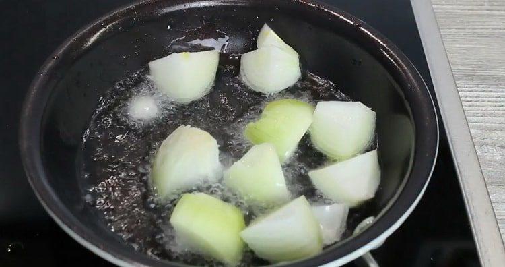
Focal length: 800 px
What's the depth of the white onion piece at (x=285, y=233) in this frame, in centimeters? Just the number.
49.5
